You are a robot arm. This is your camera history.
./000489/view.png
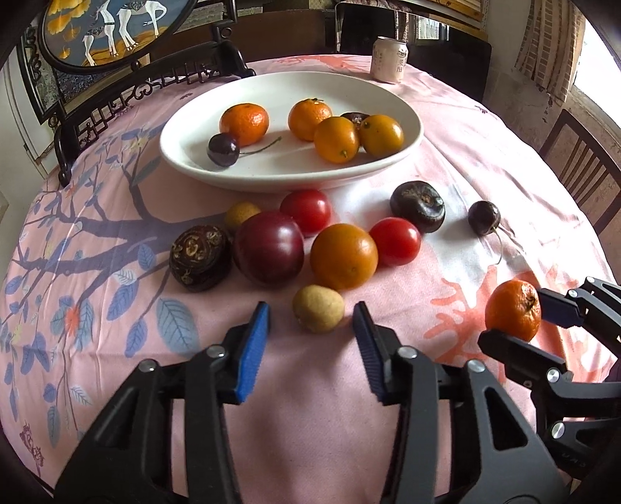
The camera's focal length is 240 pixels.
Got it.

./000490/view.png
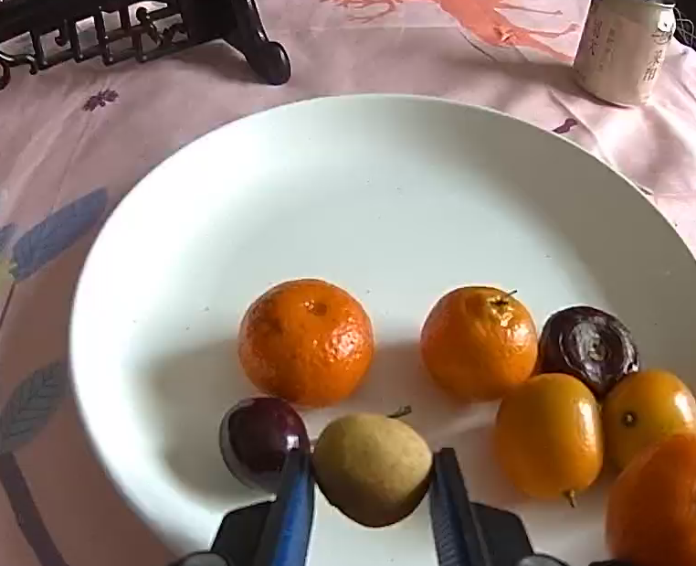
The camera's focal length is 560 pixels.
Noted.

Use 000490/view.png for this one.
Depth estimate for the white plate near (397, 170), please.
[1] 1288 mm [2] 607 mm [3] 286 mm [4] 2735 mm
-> 3
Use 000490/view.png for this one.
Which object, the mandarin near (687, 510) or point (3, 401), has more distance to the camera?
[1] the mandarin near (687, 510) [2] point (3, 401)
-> 2
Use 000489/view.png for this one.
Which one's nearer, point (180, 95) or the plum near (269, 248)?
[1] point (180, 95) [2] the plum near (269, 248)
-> 2
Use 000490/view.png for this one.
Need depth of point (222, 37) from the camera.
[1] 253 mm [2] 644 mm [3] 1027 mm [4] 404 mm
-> 4
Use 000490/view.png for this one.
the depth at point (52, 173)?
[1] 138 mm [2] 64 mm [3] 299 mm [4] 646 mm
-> 3
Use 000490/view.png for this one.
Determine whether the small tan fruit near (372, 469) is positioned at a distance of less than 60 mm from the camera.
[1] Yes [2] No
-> 2
